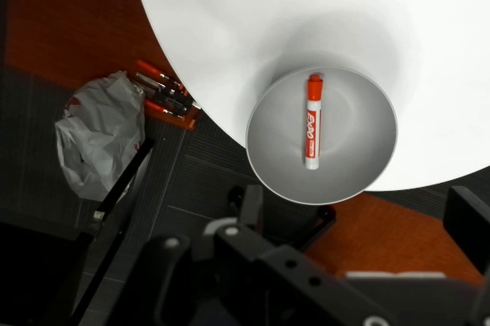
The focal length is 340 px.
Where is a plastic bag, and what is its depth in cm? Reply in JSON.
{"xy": [101, 137], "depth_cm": 92.7}
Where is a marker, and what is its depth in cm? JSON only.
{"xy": [313, 126], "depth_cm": 41.2}
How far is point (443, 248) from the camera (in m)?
1.771
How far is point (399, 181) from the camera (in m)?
0.499
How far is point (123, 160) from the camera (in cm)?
105.7
